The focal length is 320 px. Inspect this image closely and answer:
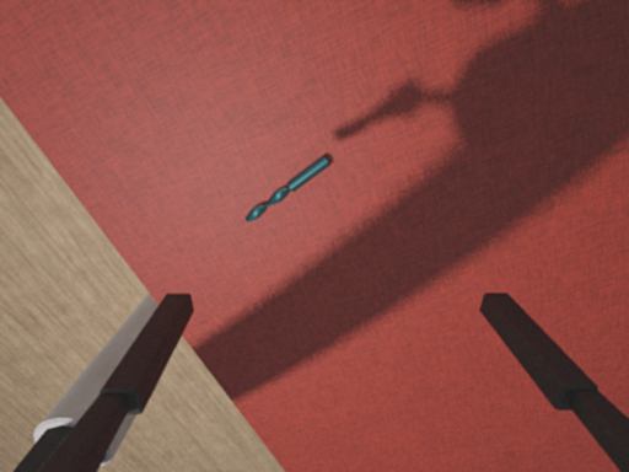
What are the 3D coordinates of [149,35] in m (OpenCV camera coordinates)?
(-0.112, -0.136, 0.216)

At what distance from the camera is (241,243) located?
0.28 m

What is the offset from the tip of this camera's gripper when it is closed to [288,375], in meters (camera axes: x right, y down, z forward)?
(-0.036, 0.129, 0.241)

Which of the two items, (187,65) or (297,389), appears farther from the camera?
(297,389)

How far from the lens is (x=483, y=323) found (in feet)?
1.03

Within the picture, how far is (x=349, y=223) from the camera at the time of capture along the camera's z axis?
0.891 ft

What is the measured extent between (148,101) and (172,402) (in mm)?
1446

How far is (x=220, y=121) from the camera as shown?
0.782ft

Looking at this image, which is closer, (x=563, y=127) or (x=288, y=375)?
(x=563, y=127)

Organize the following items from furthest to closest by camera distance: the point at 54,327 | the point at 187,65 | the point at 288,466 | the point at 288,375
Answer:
the point at 54,327
the point at 288,466
the point at 288,375
the point at 187,65

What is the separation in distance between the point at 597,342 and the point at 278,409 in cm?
34.4

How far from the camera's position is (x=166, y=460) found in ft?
4.93

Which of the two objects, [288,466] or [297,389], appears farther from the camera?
[288,466]

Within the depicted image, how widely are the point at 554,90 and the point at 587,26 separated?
0.131 feet

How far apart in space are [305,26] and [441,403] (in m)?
0.39

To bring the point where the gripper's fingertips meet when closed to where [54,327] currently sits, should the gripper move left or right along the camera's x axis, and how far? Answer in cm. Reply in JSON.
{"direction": "left", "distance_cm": 96.8}

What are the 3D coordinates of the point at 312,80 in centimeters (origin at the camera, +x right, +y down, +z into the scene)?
(-0.1, -11.0, 22.7)

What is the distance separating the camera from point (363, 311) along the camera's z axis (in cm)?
31.0

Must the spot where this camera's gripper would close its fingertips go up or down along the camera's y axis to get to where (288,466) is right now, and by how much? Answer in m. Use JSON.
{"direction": "down", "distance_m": 0.275}

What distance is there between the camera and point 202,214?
269 millimetres

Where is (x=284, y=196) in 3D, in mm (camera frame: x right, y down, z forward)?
(-24, -32, 256)

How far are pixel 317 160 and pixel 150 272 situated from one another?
0.604 feet

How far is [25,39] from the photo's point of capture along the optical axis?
0.22 metres

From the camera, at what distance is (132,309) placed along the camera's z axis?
1.15 meters

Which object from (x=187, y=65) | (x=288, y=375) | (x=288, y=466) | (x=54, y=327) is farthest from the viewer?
(x=54, y=327)

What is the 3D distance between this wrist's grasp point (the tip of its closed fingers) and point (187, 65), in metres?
0.21

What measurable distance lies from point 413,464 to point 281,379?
0.718ft
